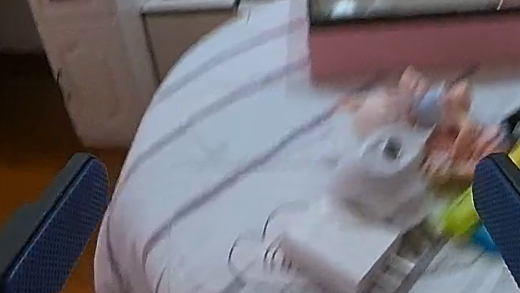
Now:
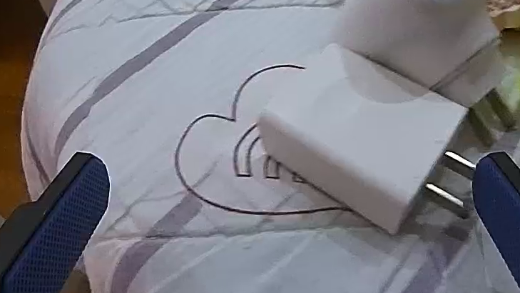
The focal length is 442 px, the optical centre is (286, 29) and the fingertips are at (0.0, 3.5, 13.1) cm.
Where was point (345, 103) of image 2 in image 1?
[330, 227]
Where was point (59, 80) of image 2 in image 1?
[145, 206]
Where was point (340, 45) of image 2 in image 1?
[329, 194]
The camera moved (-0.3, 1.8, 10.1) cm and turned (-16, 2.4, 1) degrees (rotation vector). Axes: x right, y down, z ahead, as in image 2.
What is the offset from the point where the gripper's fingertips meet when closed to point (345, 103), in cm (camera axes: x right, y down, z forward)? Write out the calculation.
Same point in image 1: (330, 227)
Lens distortion: too large to triangulate
Depth ≈ 12.0 cm
Right of the camera = (x - centre x) × depth / focal length = (345 - 286) × 12.0 / 442 = 1.6 cm
Down from the camera = (y - centre y) × depth / focal length = (103 - 29) × 12.0 / 442 = 2.0 cm
From the fingertips = (right, down, depth) - fingertips = (1.6, 2.0, 12.0) - (0.0, 3.5, 13.1) = (1.6, -1.5, -1.1) cm
Between the fingers? maybe
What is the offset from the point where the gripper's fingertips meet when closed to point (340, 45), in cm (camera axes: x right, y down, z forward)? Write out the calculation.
Same point in image 1: (329, 194)
Lens distortion: too large to triangulate
Depth ≈ 13.8 cm
Right of the camera = (x - centre x) × depth / focal length = (340 - 286) × 13.8 / 442 = 1.7 cm
Down from the camera = (y - centre y) × depth / focal length = (45 - 29) × 13.8 / 442 = 0.5 cm
From the fingertips = (right, down, depth) - fingertips = (1.7, 0.5, 13.8) - (0.0, 3.5, 13.1) = (1.7, -3.0, 0.7) cm
Between the fingers? no
